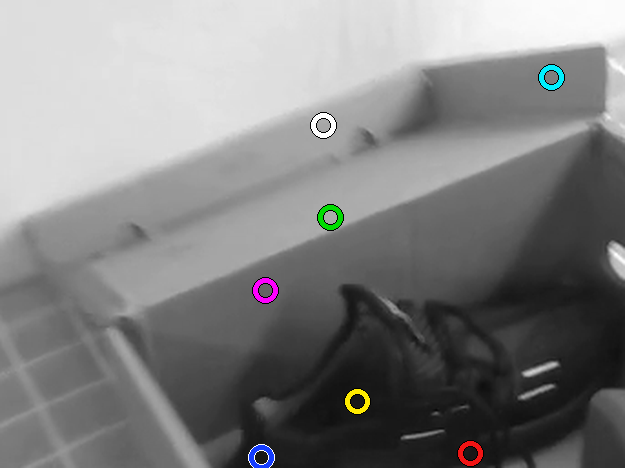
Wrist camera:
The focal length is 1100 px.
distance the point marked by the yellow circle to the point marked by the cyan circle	25.7 centimetres.
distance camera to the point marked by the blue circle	58.5 centimetres.
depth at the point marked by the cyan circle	71.1 centimetres.
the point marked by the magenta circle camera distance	61.0 centimetres.
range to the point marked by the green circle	63.8 centimetres.
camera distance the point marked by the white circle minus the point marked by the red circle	16.4 centimetres.
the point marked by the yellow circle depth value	58.9 centimetres.
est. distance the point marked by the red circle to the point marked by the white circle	27.2 centimetres.
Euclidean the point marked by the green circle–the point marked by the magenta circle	6.1 centimetres.
